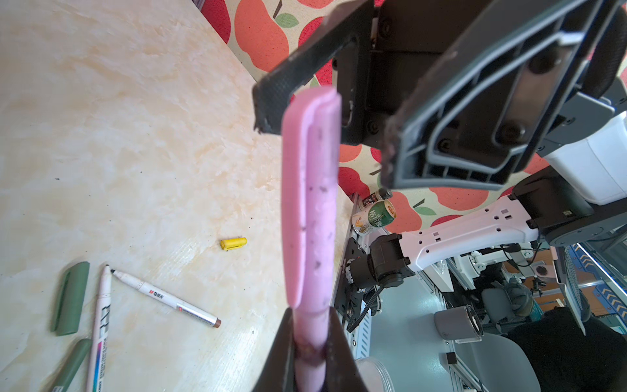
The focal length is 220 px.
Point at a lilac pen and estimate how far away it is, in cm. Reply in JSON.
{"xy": [305, 196], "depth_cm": 5.2}
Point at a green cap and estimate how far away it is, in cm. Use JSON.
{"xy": [66, 317], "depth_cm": 19.3}
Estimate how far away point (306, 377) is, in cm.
7.3
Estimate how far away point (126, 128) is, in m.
0.310
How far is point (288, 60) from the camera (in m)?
0.078
